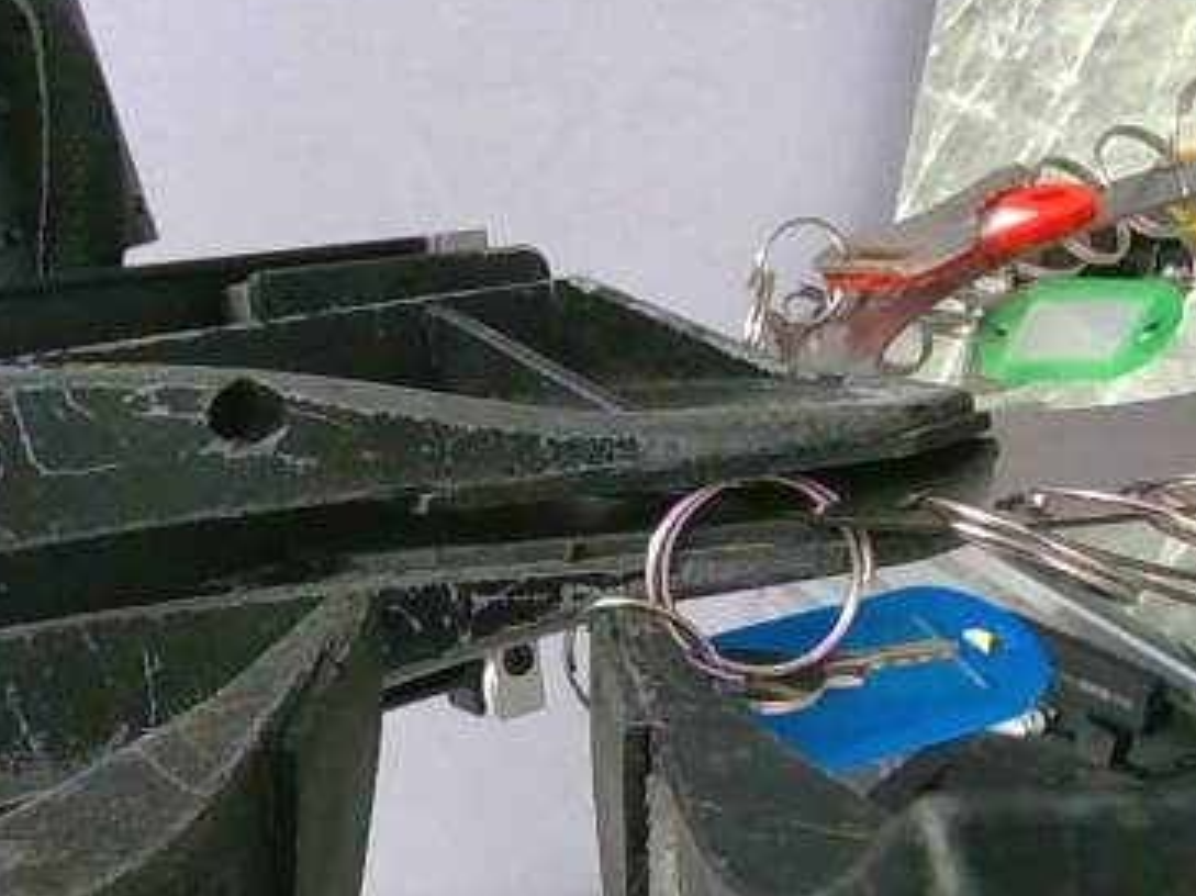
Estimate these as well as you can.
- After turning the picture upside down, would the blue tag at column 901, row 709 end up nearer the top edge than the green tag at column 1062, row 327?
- yes
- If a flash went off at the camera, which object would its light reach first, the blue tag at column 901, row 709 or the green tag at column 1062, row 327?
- the blue tag
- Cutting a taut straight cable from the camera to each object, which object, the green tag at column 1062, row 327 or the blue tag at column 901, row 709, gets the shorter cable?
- the blue tag
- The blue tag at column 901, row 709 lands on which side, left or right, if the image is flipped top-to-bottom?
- right
